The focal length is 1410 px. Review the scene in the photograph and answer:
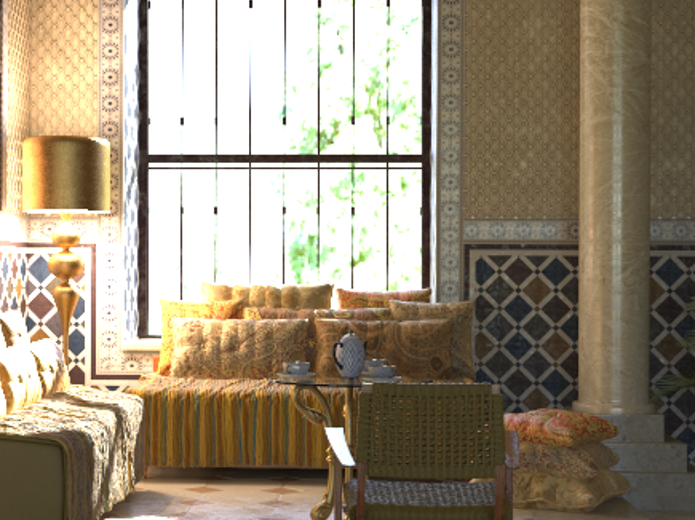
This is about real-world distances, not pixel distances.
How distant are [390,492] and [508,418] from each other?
12.8ft

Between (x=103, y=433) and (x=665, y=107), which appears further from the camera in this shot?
(x=665, y=107)

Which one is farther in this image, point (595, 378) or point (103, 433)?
point (595, 378)

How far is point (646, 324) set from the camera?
11822 mm

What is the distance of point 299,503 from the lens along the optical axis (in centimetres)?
1030

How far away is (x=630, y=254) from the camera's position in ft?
38.5

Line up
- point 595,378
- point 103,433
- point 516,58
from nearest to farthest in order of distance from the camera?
point 103,433, point 595,378, point 516,58

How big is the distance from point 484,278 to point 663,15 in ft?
9.17

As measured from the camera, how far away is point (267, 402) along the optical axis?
37.1 feet

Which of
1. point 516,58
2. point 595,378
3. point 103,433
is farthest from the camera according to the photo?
point 516,58

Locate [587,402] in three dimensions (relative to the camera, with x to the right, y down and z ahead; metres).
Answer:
(1.97, 1.18, 11.83)

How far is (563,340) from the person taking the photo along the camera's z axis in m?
12.6

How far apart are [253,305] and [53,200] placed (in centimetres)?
200

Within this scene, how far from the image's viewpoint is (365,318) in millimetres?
12137

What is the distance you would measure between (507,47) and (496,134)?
2.57 ft

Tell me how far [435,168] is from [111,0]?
10.8 ft

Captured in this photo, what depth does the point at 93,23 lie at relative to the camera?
12.7 metres

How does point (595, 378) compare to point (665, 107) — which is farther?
point (665, 107)

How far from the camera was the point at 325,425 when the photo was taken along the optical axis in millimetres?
9333

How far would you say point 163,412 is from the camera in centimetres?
1131

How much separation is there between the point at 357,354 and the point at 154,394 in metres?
2.57

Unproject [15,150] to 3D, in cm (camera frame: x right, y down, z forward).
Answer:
(-288, -95, 1211)

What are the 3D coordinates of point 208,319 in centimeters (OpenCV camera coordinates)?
(-119, 51, 1204)
